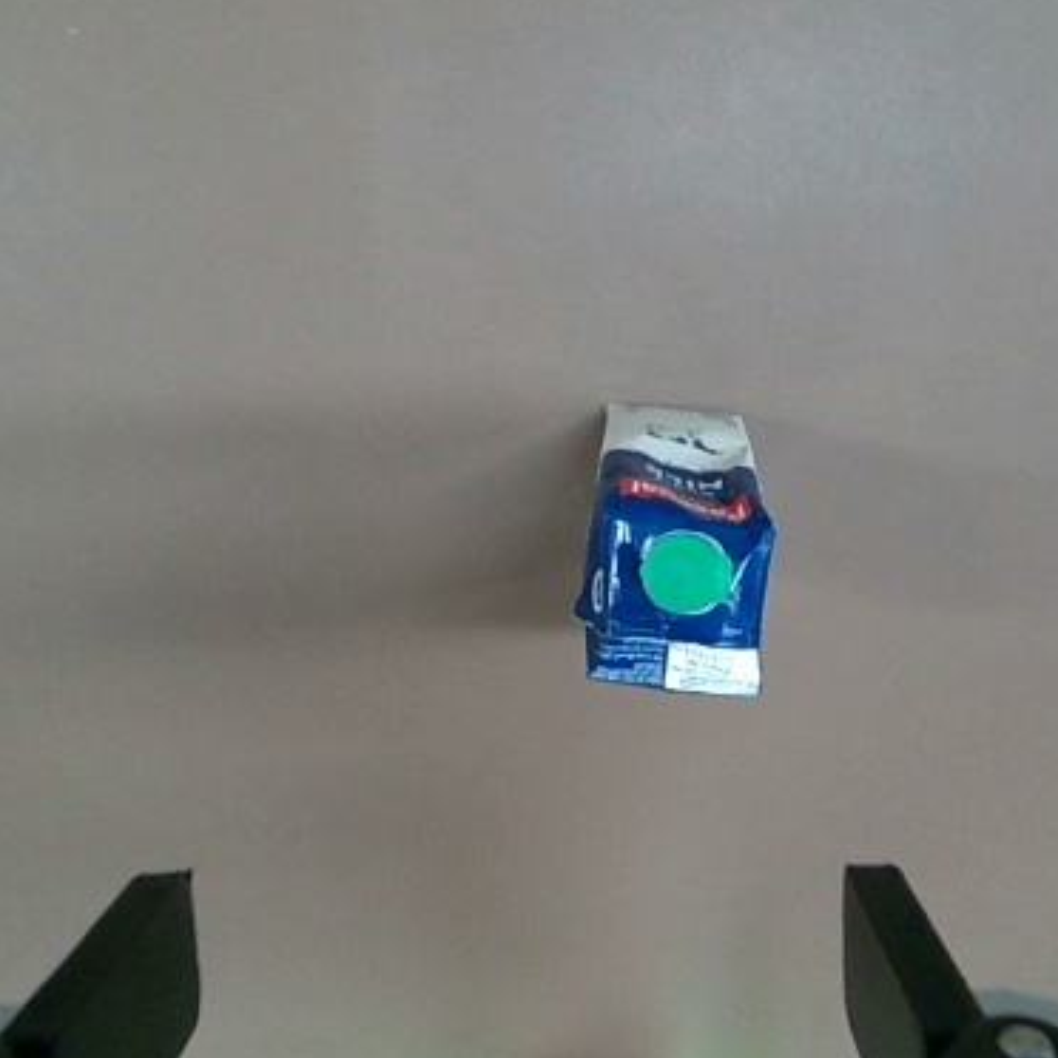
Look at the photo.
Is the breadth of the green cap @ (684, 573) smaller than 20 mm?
No.

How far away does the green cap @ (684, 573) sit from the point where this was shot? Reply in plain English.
By my estimate, the green cap @ (684, 573) is 426 mm from the camera.

